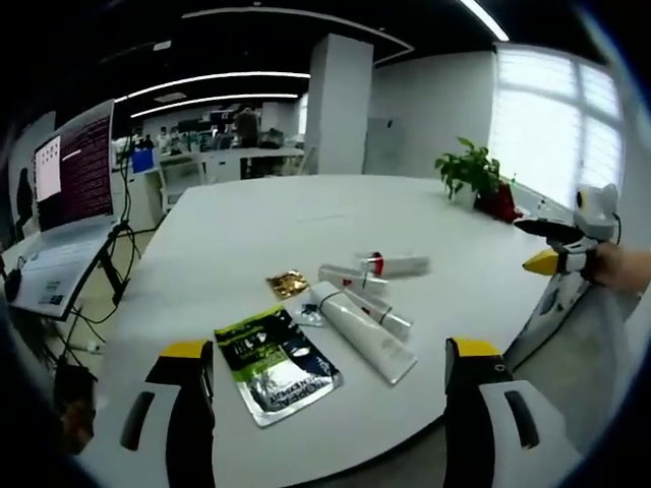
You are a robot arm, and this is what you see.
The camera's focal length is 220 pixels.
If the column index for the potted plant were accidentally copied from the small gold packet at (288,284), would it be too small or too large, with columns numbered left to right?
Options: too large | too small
too small
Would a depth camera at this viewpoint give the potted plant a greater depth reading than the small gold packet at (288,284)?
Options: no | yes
yes
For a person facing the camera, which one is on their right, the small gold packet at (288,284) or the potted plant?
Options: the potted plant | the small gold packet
the small gold packet
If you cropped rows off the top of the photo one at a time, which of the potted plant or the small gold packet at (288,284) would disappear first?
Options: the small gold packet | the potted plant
the potted plant
